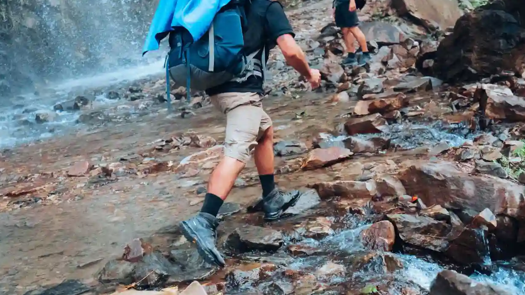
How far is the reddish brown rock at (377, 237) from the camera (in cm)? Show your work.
Endpoints: (360, 235), (395, 235)
Real size ≈ 20.1 cm
Apparent size = 395 - 360 = 35 px
Focal length ≈ 590 px
Depth = focal length × real size / apparent size = 590 × 20.1 / 35 = 338.8 cm
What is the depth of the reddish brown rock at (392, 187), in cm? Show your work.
Endpoints: (375, 187), (404, 187)
Real size ≈ 19.2 cm
Apparent size = 404 - 375 = 29 px
Depth = focal length × real size / apparent size = 590 × 19.2 / 29 = 390.6 cm
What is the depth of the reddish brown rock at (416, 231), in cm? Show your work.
Endpoints: (387, 217), (452, 230)
Real size ≈ 37.9 cm
Apparent size = √((452 - 387)² + (230 - 217)²) = 66 px
Depth = focal length × real size / apparent size = 590 × 37.9 / 66 = 338.8 cm
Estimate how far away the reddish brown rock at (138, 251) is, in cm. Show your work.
Endpoints: (123, 249), (151, 249)
Real size ≈ 17.0 cm
Apparent size = 151 - 123 = 28 px
Depth = focal length × real size / apparent size = 590 × 17.0 / 28 = 358.2 cm
